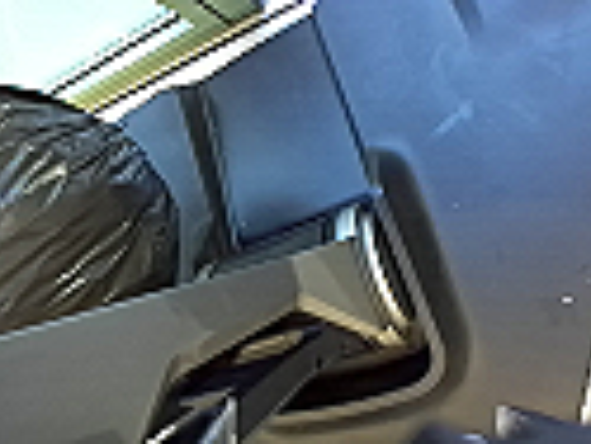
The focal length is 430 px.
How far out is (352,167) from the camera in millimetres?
431

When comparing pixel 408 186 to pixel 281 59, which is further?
pixel 281 59

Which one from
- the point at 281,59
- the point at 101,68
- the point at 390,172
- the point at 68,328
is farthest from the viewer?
the point at 101,68

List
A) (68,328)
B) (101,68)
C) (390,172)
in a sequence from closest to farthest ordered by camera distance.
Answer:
(68,328) < (390,172) < (101,68)

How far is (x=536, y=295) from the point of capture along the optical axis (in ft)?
1.11

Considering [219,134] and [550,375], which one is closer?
[550,375]

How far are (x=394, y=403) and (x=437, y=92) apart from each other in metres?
0.28

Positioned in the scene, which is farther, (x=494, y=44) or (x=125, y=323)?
(x=494, y=44)

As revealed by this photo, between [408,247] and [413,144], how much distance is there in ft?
0.32

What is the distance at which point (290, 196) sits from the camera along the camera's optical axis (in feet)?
1.56

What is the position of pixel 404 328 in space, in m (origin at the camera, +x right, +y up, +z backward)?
(0.088, -0.086, -0.340)

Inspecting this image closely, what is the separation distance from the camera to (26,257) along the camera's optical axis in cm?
25.6

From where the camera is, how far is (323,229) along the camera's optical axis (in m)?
0.35

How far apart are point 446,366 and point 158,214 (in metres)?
0.26

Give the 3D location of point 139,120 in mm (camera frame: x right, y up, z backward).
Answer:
(-197, 129, -549)

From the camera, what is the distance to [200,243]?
48.8 centimetres

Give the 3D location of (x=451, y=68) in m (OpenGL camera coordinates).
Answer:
(0.142, 0.140, -0.384)

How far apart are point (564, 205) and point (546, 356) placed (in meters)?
0.12

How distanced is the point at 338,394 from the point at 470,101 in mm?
288

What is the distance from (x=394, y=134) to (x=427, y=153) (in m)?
0.04

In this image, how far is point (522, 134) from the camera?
1.155 ft

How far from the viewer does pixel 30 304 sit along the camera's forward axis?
25.6 centimetres

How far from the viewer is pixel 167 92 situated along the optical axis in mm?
546
